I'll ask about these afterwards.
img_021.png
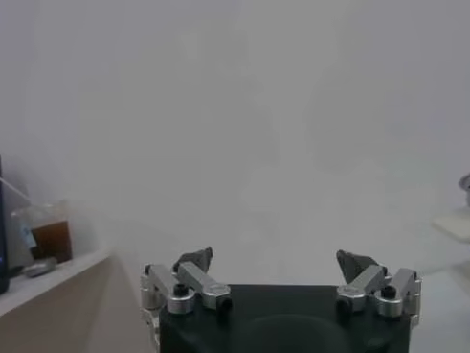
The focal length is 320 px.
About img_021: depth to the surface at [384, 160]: 603 mm.
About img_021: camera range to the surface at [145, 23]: 673 mm.
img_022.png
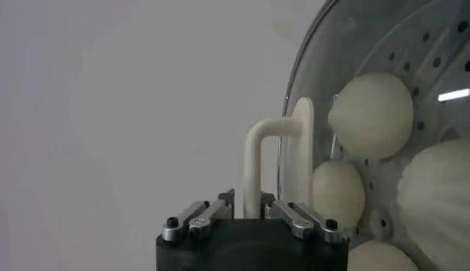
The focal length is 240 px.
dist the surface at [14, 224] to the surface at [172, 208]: 313 mm.
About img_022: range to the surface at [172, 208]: 504 mm.
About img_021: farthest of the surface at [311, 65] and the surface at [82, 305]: The surface at [82, 305].
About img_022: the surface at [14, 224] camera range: 480 mm.
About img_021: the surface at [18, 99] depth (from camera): 731 mm.
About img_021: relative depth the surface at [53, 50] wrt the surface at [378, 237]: 97 mm.
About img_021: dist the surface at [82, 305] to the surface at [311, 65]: 721 mm.
